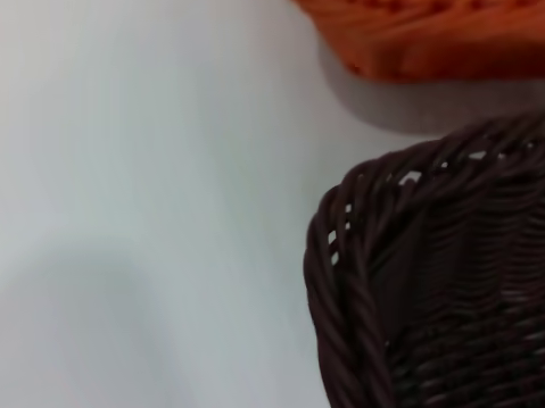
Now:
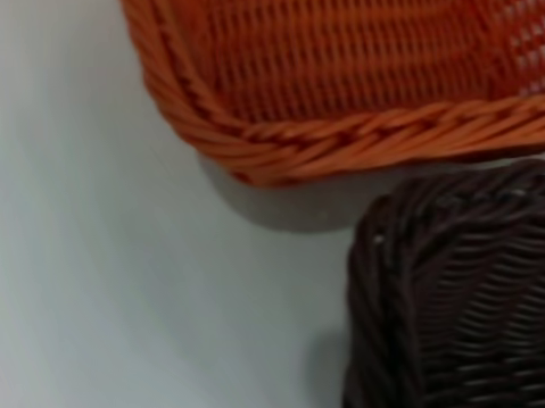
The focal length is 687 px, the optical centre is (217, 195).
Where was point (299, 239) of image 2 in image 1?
[400, 135]
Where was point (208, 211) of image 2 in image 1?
[317, 100]
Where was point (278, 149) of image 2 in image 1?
[371, 10]
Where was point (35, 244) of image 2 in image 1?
[161, 108]
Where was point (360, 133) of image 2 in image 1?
[456, 3]
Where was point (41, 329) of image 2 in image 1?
[156, 178]
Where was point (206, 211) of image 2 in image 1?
[315, 100]
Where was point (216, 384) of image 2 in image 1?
[300, 249]
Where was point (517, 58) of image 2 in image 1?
out of view
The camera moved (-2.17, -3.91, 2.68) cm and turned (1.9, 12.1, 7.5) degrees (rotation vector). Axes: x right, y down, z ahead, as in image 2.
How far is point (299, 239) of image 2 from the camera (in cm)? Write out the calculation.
Match in image 1: (400, 135)
Lens distortion: small
Without the rotation = (400, 135) rotated by (-1.9, -12.1, -7.5) degrees = (243, 146)
Shift in y = 146 - 239 = -93 px
Pixels from centre = 146 - 195 = -49 px
Depth = (focal length * move down - pixels from centre * move ahead) / shift = (687 * (-3.91) - (-49) * 2.68) / (-93) = (-2686.17 - (-131.32)) / (-93) = -2554.85 / (-93) = 27.5 cm
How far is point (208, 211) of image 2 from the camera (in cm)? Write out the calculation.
Match in image 1: (317, 100)
Lens distortion: small
Without the rotation = (317, 100) rotated by (-1.9, -12.1, -7.5) degrees = (160, 121)
Shift in y = 121 - 211 = -90 px
Pixels from centre = 121 - 195 = -74 px
Depth = (focal length * move down - pixels from centre * move ahead) / shift = (687 * (-3.91) - (-74) * 2.68) / (-90) = (-2686.17 - (-198.32)) / (-90) = -2487.85 / (-90) = 27.6 cm
